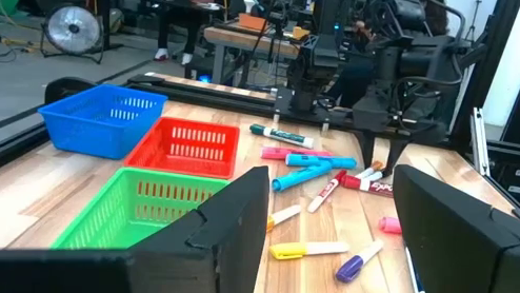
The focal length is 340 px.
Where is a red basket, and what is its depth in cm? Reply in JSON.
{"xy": [185, 147], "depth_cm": 50.1}
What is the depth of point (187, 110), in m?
0.688
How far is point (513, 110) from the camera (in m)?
2.932
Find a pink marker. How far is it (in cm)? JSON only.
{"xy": [333, 184], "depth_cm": 50.0}
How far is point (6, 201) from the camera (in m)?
0.348
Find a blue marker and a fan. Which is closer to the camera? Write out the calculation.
Blue marker: at (283, 182), depth ≈ 47.0 cm
Fan: at (73, 28), depth ≈ 338.0 cm
Depths: 47.0 < 338.0
Answer: blue marker
